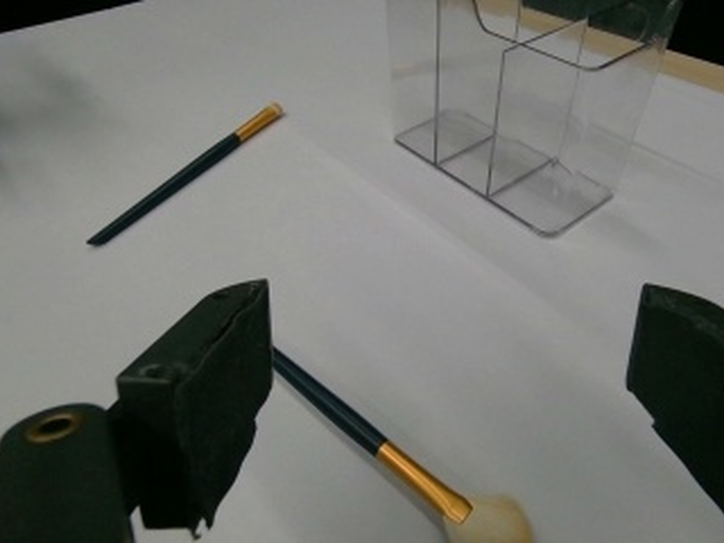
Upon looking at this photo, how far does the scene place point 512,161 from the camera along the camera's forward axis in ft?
0.760

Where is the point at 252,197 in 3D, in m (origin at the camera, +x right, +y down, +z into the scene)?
(-0.061, -0.041, 0.283)

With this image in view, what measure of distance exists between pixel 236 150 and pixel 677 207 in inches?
10.26

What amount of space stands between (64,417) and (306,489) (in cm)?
11.7

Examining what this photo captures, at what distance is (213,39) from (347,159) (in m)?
0.241

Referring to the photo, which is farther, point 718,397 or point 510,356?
point 510,356

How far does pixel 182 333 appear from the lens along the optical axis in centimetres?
7.7

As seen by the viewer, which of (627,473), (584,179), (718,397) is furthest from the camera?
(584,179)

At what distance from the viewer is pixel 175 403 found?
6.5cm

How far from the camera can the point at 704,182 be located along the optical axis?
0.259 metres

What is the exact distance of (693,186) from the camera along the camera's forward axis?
0.256 metres

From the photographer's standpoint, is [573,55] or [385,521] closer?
[385,521]

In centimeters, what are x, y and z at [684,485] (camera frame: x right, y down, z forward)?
(10.5, 7.0, 15.2)

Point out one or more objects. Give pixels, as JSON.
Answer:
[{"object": "clear compartmented organizer", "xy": [523, 102]}]

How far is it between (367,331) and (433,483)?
71mm

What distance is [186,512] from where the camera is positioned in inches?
2.74

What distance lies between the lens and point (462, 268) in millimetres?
229

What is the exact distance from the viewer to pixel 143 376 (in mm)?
66
